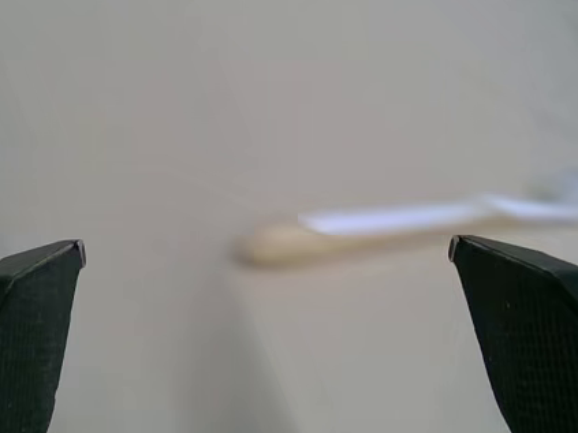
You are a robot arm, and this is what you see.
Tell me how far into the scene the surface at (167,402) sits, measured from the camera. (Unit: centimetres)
13.7
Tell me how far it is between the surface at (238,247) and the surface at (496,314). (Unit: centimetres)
10.2
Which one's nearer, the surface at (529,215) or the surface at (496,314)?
surface at (496,314)
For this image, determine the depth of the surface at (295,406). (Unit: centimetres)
14.7
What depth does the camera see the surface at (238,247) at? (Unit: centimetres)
17.7
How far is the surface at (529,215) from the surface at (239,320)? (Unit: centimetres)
13.4
